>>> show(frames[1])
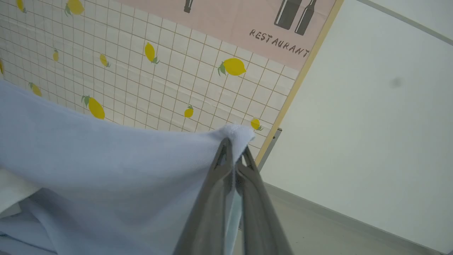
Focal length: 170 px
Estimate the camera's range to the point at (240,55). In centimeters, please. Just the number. 52.0
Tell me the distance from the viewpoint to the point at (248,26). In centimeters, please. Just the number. 48.8
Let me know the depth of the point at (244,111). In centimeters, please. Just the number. 57.9
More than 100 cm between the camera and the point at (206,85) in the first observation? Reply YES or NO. NO
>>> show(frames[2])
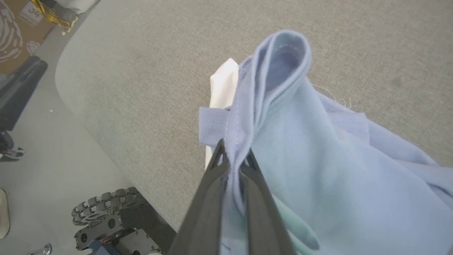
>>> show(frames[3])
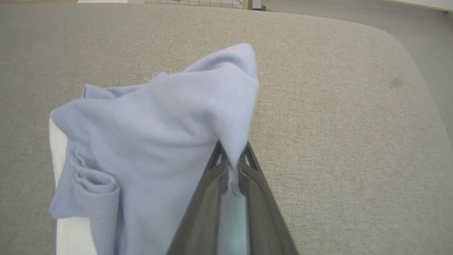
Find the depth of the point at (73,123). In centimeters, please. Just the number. 16.9
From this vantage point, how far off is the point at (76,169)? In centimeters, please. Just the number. 16.4
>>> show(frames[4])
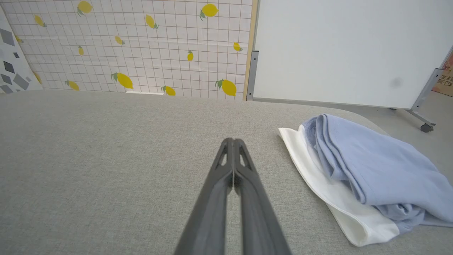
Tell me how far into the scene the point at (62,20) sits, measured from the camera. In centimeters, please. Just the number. 81.1
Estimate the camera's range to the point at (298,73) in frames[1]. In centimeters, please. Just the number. 50.6
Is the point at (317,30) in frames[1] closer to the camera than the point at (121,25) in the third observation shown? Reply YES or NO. NO
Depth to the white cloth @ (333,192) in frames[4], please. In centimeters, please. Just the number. 24.1
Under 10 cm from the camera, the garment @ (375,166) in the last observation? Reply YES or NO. NO
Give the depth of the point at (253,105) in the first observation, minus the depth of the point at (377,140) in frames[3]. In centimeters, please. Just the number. 34.2
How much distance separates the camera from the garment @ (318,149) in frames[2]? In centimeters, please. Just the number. 13.2
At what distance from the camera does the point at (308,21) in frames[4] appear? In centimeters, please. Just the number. 89.7
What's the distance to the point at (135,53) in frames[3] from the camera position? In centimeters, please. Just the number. 26.1
